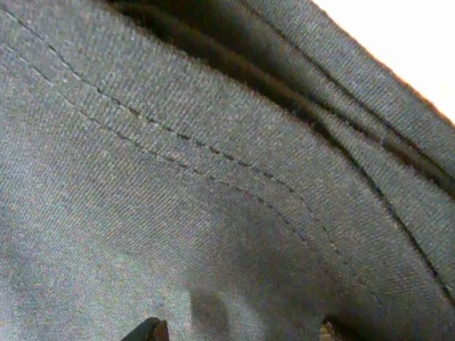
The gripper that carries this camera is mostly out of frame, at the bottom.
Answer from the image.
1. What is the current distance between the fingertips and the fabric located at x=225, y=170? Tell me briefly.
Approximately 0.045m.
